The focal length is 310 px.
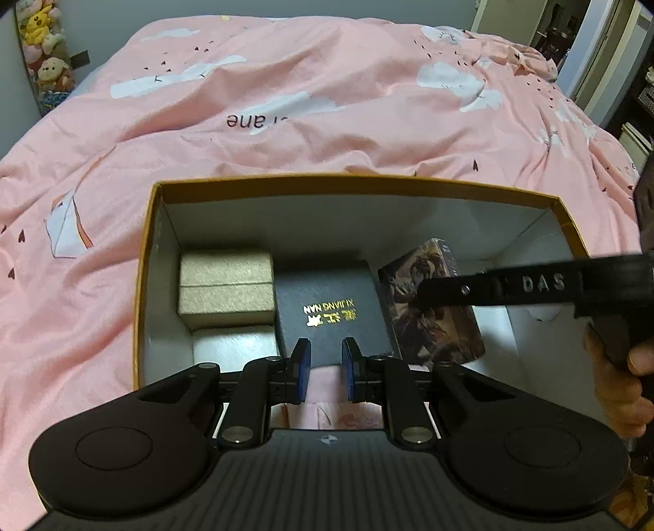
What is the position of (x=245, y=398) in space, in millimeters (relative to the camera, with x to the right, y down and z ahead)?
(-23, 35, 78)

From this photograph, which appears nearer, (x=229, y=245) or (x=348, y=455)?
(x=348, y=455)

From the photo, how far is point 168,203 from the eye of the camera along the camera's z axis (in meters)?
0.147

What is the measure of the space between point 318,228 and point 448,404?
14.3 centimetres

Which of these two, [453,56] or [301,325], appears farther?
[453,56]

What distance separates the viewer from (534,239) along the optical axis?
23.6cm

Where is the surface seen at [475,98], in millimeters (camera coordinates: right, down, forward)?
(289, -343, 476)

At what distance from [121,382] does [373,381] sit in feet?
0.505

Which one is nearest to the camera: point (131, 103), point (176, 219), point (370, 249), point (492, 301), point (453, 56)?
point (492, 301)

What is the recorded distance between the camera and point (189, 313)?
0.166 metres

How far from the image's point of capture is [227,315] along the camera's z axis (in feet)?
0.578

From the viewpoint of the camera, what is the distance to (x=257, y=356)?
0.623 feet

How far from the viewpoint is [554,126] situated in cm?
51.6

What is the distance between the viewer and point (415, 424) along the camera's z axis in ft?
0.210

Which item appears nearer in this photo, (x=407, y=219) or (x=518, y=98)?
(x=407, y=219)

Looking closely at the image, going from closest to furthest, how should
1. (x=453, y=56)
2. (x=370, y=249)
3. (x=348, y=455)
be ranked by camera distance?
(x=348, y=455) → (x=370, y=249) → (x=453, y=56)

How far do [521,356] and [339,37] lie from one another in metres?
0.509

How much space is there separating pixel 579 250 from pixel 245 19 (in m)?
0.975

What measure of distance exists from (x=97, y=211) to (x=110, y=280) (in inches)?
2.76

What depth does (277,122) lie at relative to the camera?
1.115 ft

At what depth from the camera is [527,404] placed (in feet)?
0.200

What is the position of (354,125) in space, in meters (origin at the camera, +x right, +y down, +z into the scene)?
(0.030, -0.168, 0.317)

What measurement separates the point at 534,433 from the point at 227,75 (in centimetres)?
44.4
